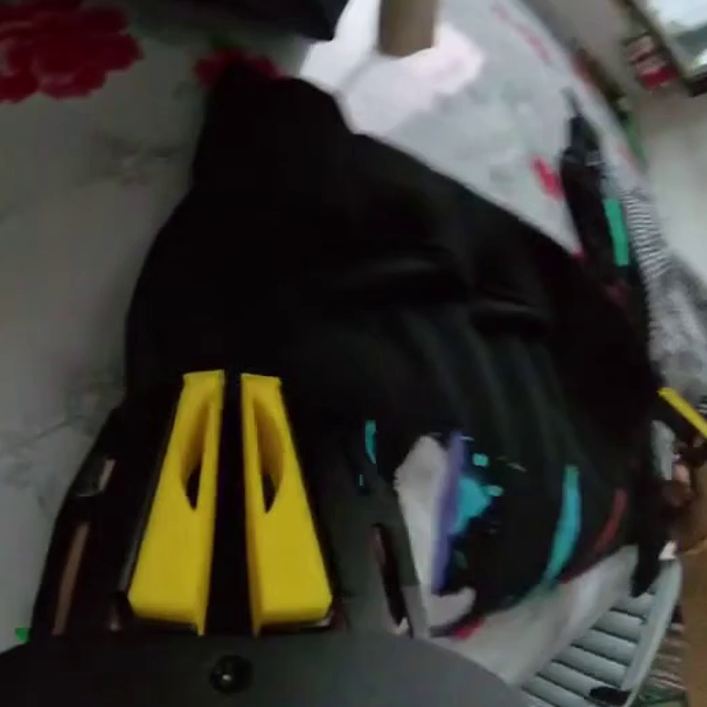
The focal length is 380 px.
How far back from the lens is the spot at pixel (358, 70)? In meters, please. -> The spot at pixel (358, 70) sits about 0.360 m away.
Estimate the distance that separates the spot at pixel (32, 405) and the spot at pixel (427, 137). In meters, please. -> Close to 0.448 m.
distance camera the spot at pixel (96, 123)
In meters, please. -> It's roughly 0.193 m from the lens.
